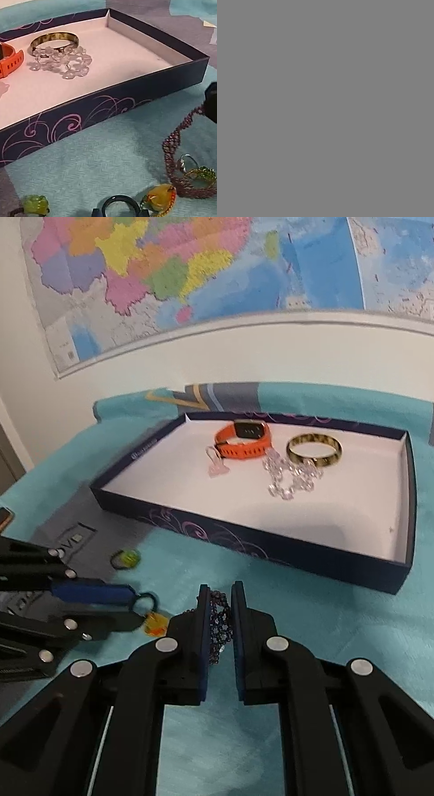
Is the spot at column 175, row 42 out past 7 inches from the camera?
yep

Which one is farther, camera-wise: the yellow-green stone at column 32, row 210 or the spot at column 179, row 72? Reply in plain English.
Comparing how far the yellow-green stone at column 32, row 210 and the spot at column 179, row 72 are from the camera, the farther is the spot at column 179, row 72.

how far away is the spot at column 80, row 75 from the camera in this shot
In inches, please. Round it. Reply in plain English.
Looking through the camera, the spot at column 80, row 75 is about 9 inches away.

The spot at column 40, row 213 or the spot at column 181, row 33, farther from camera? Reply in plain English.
Of the spot at column 40, row 213 and the spot at column 181, row 33, the more distant from the viewpoint is the spot at column 181, row 33.

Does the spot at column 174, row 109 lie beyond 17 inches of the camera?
nope

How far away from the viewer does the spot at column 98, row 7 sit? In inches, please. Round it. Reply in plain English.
The spot at column 98, row 7 lies at roughly 16 inches from the camera.

